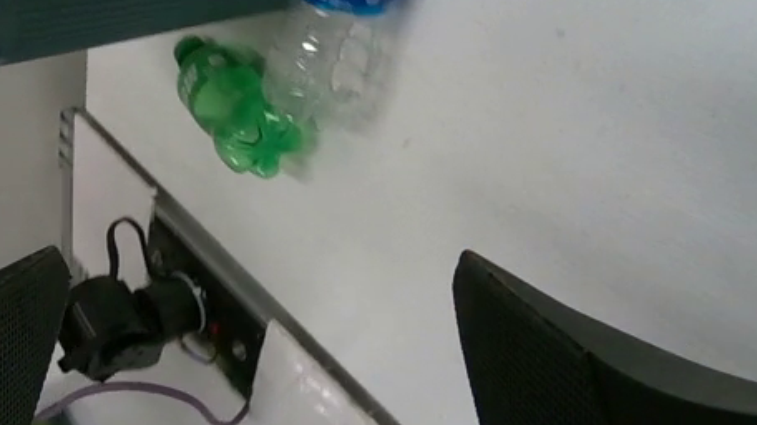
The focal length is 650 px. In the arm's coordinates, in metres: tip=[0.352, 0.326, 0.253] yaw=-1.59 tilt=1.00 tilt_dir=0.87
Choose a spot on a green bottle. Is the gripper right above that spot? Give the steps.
Green bottle: pixel (218, 83)
Going straight down, the gripper lands at: (676, 117)
Gap right in the picture ≈ -0.285 m
Gap up in the picture ≈ -0.019 m (measured in the arm's xy plane; from this camera angle, the point appears above the landing spot)
Picture right, in the arm's axes = (cos(yaw), sin(yaw)) = (cos(-1.59), sin(-1.59)) = (-0.019, -1.000)
Picture up, in the arm's axes = (-sin(yaw), cos(yaw)) = (1.000, -0.019)
Move = gap right · picture right + gap up · picture up = -0.285 · (-0.019, -1.000) + (-0.019) · (1.000, -0.019) = (-0.014, 0.285) m
Goal = tip + move = (0.352, 0.326) + (-0.014, 0.285) = (0.338, 0.611) m
Length of the move = √((-0.014)² + 0.285²) = 0.285 m
Lined up (within 0.02 m)? 0.285 ≥ 0.02, so no
